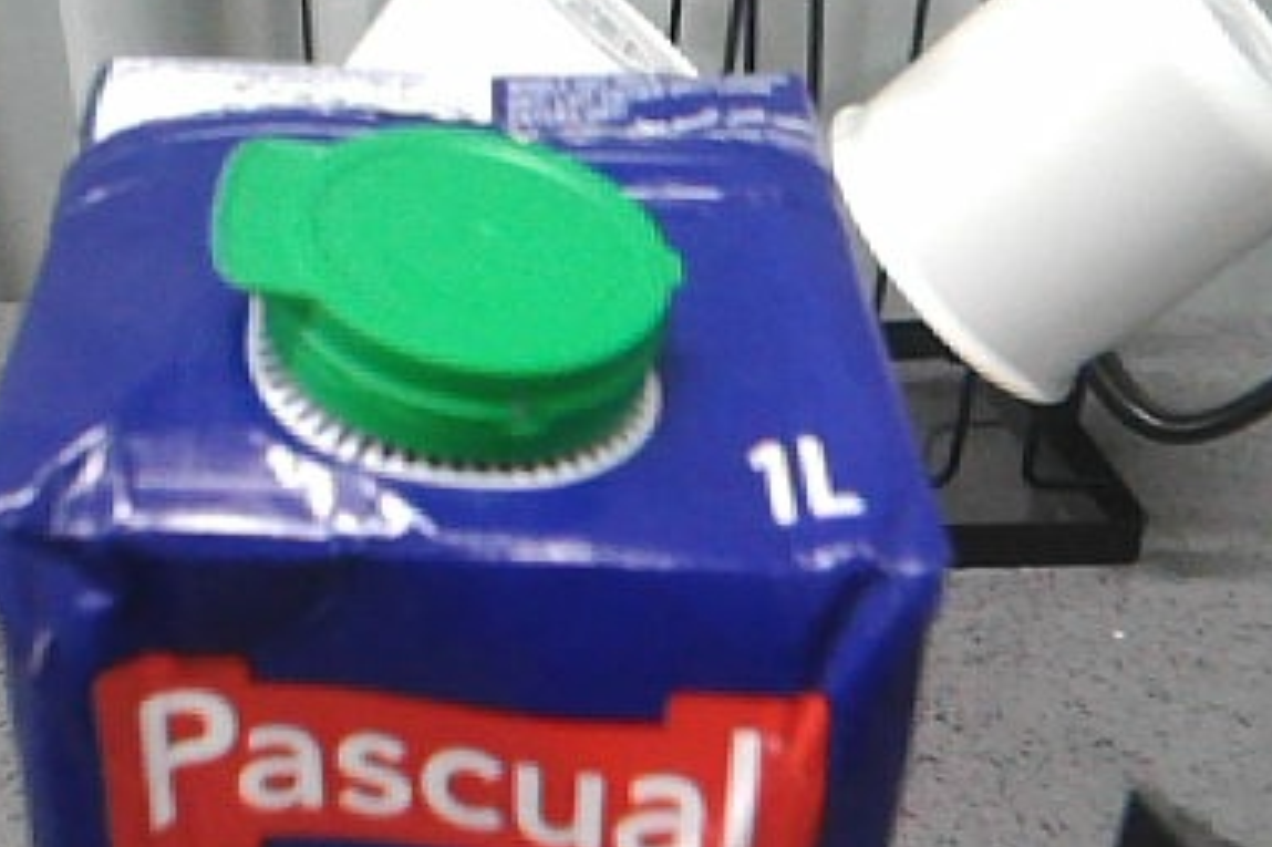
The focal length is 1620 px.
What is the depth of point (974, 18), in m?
0.40
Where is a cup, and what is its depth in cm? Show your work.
Position in the image: (1117, 124)
Edge pixels: (907, 295), (1259, 13)
Apparent span = sqrt((1259 - 907)^2 + (295 - 13)^2) = 451 px
Physical span ≈ 10.5 cm
Distance from the camera = focal length * physical span / apparent span = 1620 * 10.5 / 451 = 37.7 cm
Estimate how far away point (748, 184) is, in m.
0.14
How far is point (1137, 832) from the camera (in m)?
0.10
